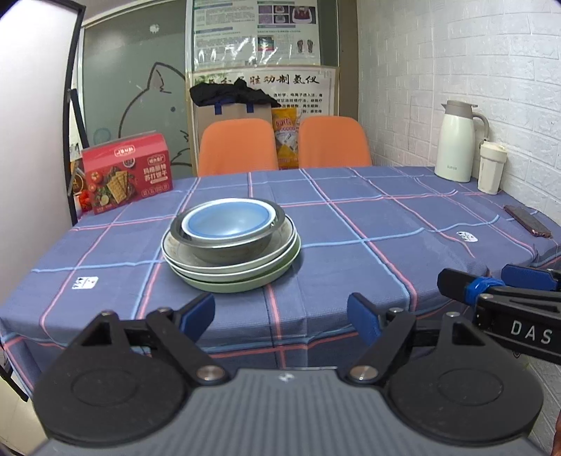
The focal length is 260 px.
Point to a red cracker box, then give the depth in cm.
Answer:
[128,172], 53.4 cm

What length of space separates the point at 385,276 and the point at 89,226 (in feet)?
1.893

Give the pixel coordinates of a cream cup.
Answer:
[491,168]

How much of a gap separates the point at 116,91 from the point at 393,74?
169.2 centimetres

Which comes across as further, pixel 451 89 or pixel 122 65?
pixel 122 65

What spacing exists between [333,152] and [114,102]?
1471mm

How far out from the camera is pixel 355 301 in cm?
12.9

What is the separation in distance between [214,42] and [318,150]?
973 millimetres

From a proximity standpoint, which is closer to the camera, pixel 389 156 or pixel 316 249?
pixel 316 249

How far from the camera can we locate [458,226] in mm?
413

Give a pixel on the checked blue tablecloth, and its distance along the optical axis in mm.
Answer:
[368, 224], 429 mm

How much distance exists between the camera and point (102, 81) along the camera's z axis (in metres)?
1.200

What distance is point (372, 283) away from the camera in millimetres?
291

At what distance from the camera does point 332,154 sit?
119.9 cm

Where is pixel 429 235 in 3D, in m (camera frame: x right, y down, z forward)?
(0.224, 0.004, 0.376)

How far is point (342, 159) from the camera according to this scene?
3.976 feet

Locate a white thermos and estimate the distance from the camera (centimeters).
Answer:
[455,140], 64.3 centimeters

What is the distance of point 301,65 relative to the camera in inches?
54.30

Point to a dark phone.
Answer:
(527, 221)

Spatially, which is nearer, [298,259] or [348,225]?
[298,259]

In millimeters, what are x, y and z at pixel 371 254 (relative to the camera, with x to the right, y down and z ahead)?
(113, 30, 345)

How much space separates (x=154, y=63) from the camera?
1238mm
